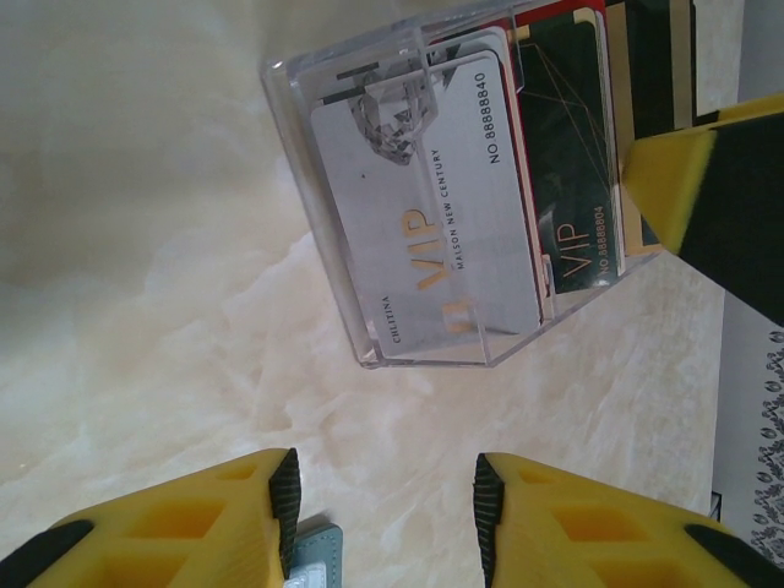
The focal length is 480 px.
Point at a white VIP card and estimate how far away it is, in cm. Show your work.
Position in the image: (418, 152)
Edge pixels: (402, 76), (453, 344)
Apparent span = √((453 − 402)² + (344 − 76)²) = 273 px
Physical span ≈ 8.6 cm
Depth = focal length × physical span / apparent span = 480 × 8.6 / 273 = 15.1 cm
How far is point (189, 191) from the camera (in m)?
0.130
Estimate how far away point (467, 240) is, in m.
0.150
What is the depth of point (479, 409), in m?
0.233
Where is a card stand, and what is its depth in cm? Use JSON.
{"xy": [434, 290], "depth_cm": 15.9}
